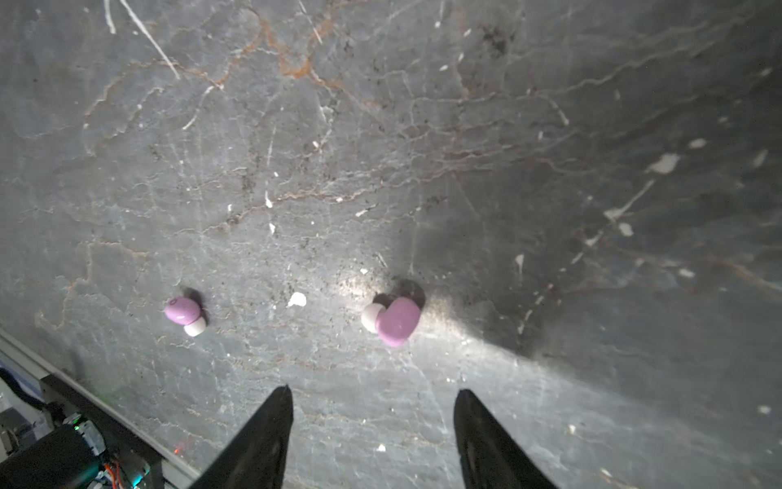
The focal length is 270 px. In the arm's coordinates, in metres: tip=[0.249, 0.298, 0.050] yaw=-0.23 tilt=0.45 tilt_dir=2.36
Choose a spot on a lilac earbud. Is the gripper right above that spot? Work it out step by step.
Lilac earbud: at (183, 309)
Going straight down, the gripper lands at: (410, 340)
Gap right in the image: about -0.146 m
Gap up in the image: about -0.008 m, ignoring height (the point only appears above the landing spot because of the viewpoint)
Image right, in the arm's axes = (cos(yaw), sin(yaw)) = (cos(-0.23), sin(-0.23)) = (0.974, -0.228)
Image up, in the arm's axes = (-sin(yaw), cos(yaw)) = (0.228, 0.974)
Move = gap right * image right + gap up * image up = -0.146 * (0.974, -0.228) + (-0.008) * (0.228, 0.974) = (-0.144, 0.025) m
Goal = tip + move = (0.249, 0.298) + (-0.144, 0.025) = (0.105, 0.323) m
Distance to move = sqrt((-0.144)^2 + 0.025^2) = 0.146 m
Lined up (within 0.02 m)? 0.146 >= 0.02, so no
